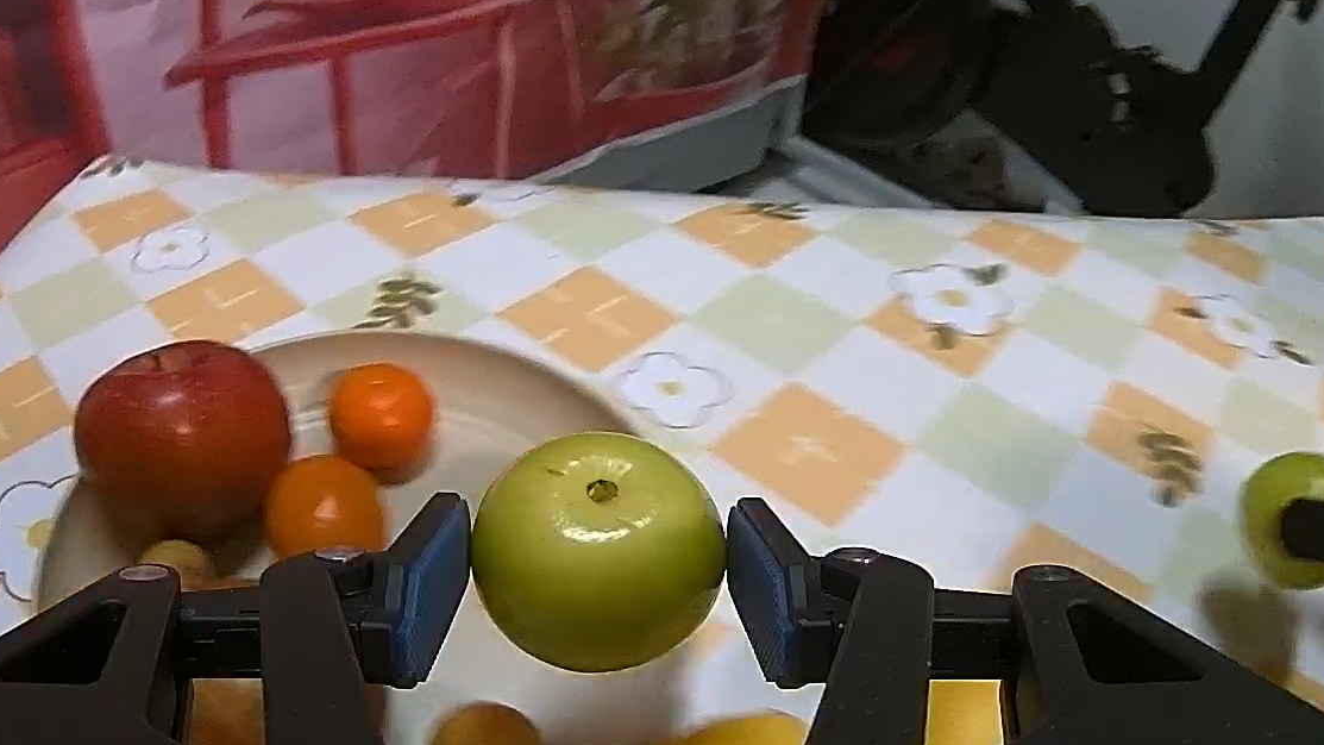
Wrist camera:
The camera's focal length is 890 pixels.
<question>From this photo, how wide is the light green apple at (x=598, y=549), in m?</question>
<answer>Approximately 0.042m.</answer>
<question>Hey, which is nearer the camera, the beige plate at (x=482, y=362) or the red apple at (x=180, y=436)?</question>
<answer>The nearer one is the red apple.</answer>
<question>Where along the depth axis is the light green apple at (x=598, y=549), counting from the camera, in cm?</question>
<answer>About 13.6cm from the camera.</answer>
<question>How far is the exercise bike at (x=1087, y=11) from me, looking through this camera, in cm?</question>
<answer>Maybe 96.4cm.</answer>
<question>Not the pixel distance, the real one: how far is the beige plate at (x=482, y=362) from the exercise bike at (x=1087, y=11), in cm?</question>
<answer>My estimate is 101.5cm.</answer>
